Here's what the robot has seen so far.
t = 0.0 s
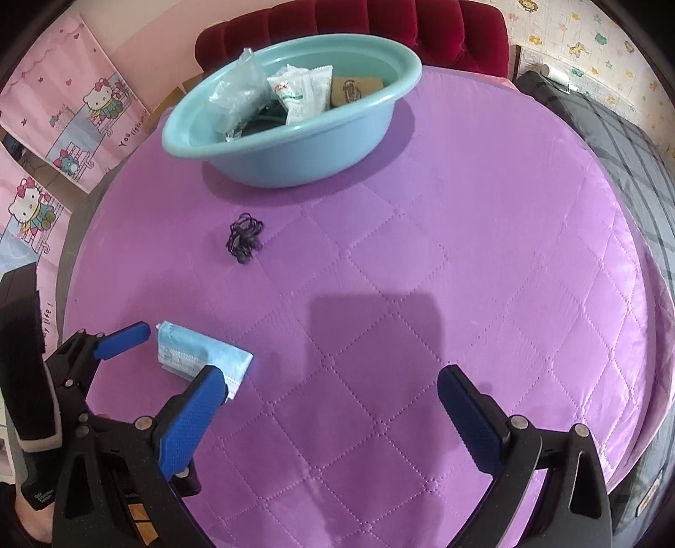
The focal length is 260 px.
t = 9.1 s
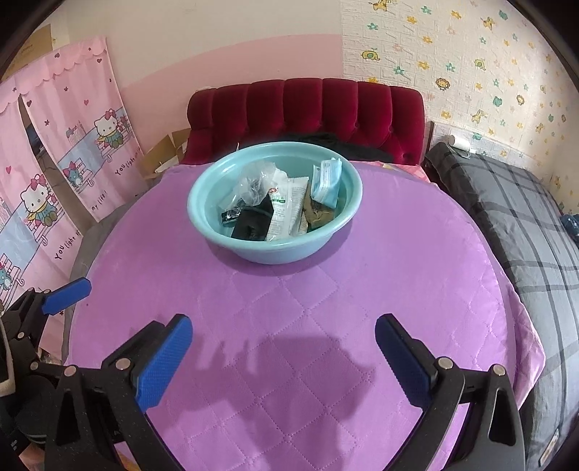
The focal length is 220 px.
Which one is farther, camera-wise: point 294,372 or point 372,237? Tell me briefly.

My answer is point 372,237.

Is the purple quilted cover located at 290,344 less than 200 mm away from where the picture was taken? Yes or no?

No.

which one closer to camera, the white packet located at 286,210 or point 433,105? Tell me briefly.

Going with the white packet located at 286,210.

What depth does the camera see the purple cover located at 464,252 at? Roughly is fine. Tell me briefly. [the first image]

It's 183 mm away.

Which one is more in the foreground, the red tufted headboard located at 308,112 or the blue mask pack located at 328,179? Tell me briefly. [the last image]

The blue mask pack is closer.

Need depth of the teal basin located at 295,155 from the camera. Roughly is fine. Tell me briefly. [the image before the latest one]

I'd say 178 mm.

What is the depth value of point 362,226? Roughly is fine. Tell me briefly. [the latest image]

Maybe 374 mm.

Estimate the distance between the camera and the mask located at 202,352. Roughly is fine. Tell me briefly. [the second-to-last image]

Its depth is about 170 mm.

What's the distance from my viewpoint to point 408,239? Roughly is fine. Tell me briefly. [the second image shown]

The depth is 341 mm.

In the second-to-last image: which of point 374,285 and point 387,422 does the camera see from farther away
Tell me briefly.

It's point 374,285.

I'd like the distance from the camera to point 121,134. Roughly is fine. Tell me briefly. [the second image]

I'd estimate 1002 mm.

